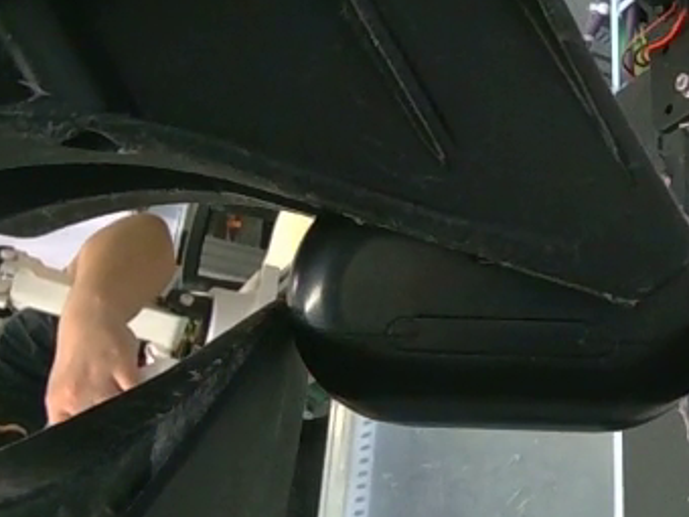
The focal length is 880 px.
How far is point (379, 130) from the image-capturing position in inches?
4.68

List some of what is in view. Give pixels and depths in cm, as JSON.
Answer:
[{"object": "charging case", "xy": [505, 327], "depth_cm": 12.3}]

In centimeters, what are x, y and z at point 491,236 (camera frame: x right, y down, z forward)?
(2.1, -0.3, 12.0)

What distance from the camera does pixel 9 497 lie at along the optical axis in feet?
0.229

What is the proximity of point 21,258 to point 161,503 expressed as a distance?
3.058ft

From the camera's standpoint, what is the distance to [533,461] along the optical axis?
0.519 meters

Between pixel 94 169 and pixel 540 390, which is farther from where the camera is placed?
pixel 94 169

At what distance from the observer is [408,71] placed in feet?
0.387

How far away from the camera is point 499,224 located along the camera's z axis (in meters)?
0.120

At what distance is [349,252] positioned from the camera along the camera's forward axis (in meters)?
0.130

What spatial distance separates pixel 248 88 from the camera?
0.395ft

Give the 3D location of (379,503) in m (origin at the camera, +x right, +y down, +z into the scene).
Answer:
(0.032, 0.196, 0.721)

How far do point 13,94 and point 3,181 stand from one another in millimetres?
41

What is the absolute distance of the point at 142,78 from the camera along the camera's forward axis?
12.1 cm

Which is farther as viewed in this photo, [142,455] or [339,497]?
[339,497]

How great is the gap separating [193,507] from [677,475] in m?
0.358

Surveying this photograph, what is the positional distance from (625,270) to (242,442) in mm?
56

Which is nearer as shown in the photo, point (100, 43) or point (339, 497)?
point (100, 43)
